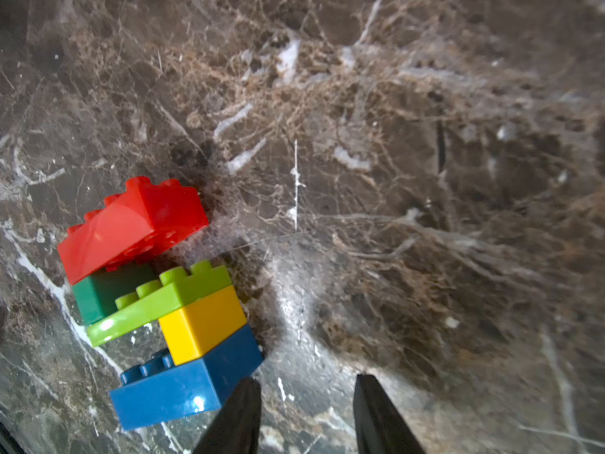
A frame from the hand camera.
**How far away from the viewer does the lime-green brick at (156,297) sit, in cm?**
Looks like 10.8 cm.

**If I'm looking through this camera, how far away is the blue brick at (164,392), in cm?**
Close to 11.2 cm.

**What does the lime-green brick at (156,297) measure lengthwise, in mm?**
Probably 69 mm.

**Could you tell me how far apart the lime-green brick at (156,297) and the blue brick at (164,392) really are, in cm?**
Somewhere around 3.8 cm.

